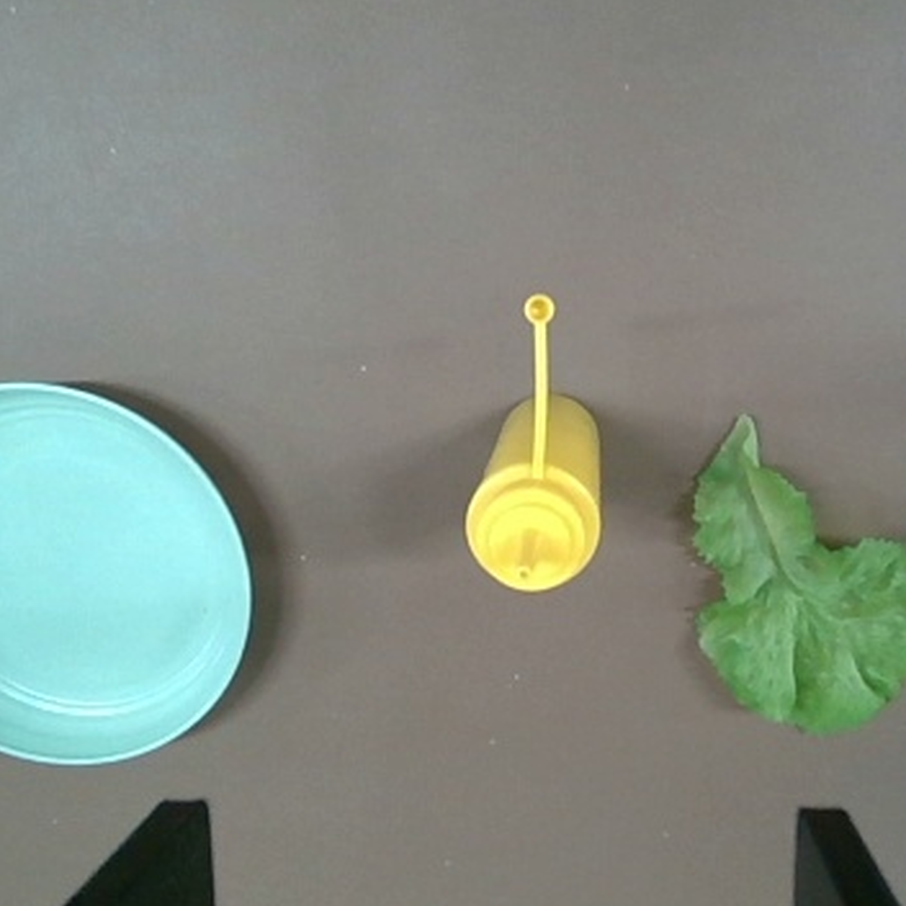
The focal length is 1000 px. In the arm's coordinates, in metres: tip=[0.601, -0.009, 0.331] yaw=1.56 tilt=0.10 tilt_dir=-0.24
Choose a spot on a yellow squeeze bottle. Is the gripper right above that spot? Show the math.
Yellow squeeze bottle: pixel (534, 513)
Where the gripper would land: (552, 529)
Offset right in the picture: about -0.006 m
Offset up in the picture: about 0.005 m
Picture right, in the arm's axes = (cos(yaw), sin(yaw)) = (cos(1.56), sin(1.56)) = (0.011, 1.000)
Picture up, in the arm's axes = (-sin(yaw), cos(yaw)) = (-1.000, 0.011)
Move = offset right * picture right + offset up * picture up = -0.006 * (0.011, 1.000) + 0.005 * (-1.000, 0.011) = (-0.005, -0.006) m
Target = tip + move = (0.601, -0.009) + (-0.005, -0.006) = (0.596, -0.015) m
Length of the move = sqrt((-0.005)^2 + (-0.006)^2) = 0.008 m
Lined up (within 0.02 m)? 0.008 < 0.02, so yes
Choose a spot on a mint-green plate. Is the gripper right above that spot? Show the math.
Mint-green plate: pixel (47, 567)
Where the gripper would land: (552, 529)
Offset right in the picture: about -0.262 m
Offset up in the picture: about -0.061 m
Picture right, in the arm's axes = (cos(yaw), sin(yaw)) = (cos(1.56), sin(1.56)) = (0.011, 1.000)
Picture up, in the arm's axes = (-sin(yaw), cos(yaw)) = (-1.000, 0.011)
Move = offset right * picture right + offset up * picture up = -0.262 * (0.011, 1.000) + (-0.061) * (-1.000, 0.011) = (0.058, -0.263) m
Target = tip + move = (0.601, -0.009) + (0.058, -0.263) = (0.659, -0.272) m
Length of the move = sqrt(0.058^2 + (-0.263)^2) = 0.269 m
Lined up (within 0.02 m)? 0.269 >= 0.02, so no
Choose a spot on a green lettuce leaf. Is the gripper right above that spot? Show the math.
Green lettuce leaf: pixel (819, 631)
Where the gripper would land: (552, 529)
Offset right in the picture: about 0.126 m
Offset up in the picture: about -0.096 m
Picture right, in the arm's axes = (cos(yaw), sin(yaw)) = (cos(1.56), sin(1.56)) = (0.011, 1.000)
Picture up, in the arm's axes = (-sin(yaw), cos(yaw)) = (-1.000, 0.011)
Move = offset right * picture right + offset up * picture up = 0.126 * (0.011, 1.000) + (-0.096) * (-1.000, 0.011) = (0.097, 0.125) m
Target = tip + move = (0.601, -0.009) + (0.097, 0.125) = (0.698, 0.116) m
Length of the move = sqrt(0.097^2 + 0.125^2) = 0.158 m
Lined up (within 0.02 m)? 0.158 >= 0.02, so no
